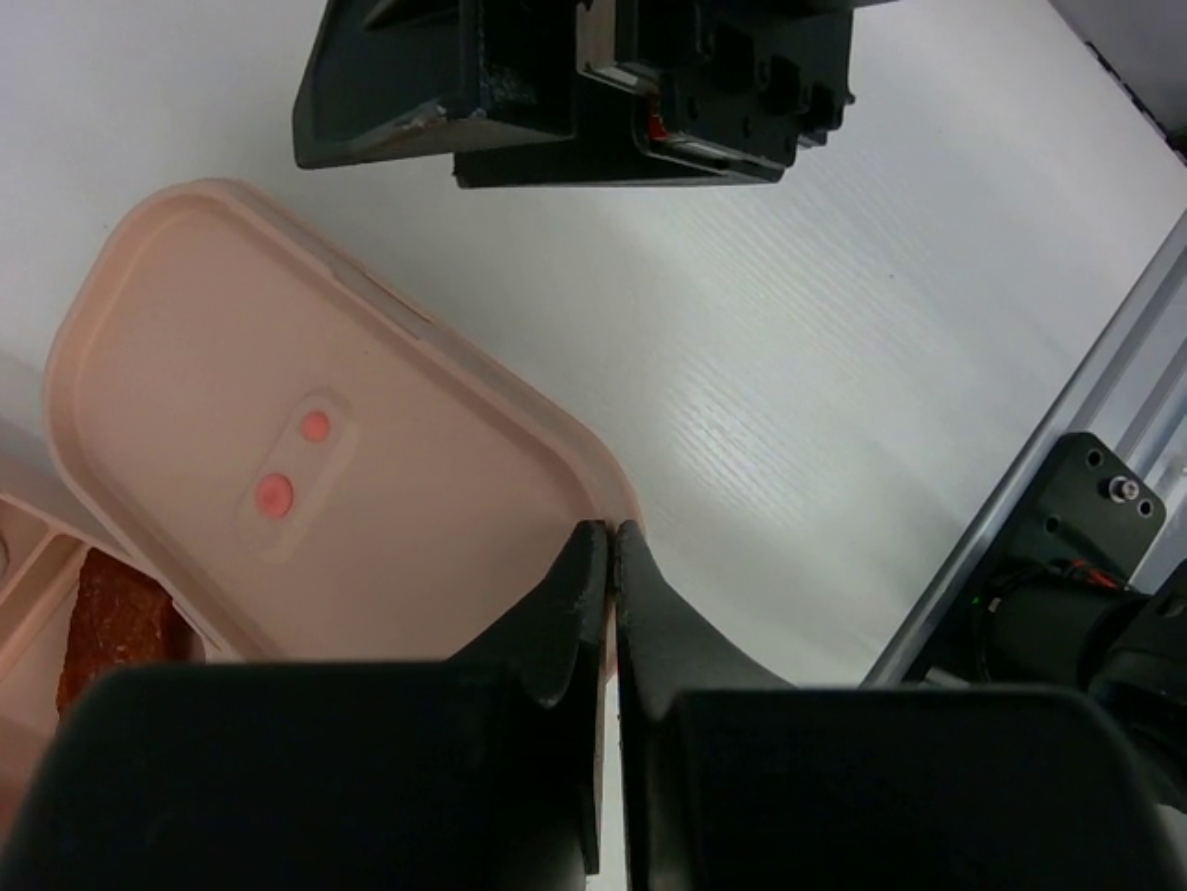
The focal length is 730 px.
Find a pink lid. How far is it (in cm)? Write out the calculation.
Position in the image: (340, 487)
Opposite edges: (195, 623), (419, 311)
Size in the image = √((419 − 195)² + (623 − 311)²) = 384 px
Physical size ≈ 9.6 cm
Depth = focal length × physical size / size in the image = 730 × 9.6 / 384 = 18.2 cm
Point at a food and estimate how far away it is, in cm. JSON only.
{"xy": [125, 622], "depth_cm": 23.3}
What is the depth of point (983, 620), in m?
0.326
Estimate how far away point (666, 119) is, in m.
0.113
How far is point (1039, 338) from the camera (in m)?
0.351
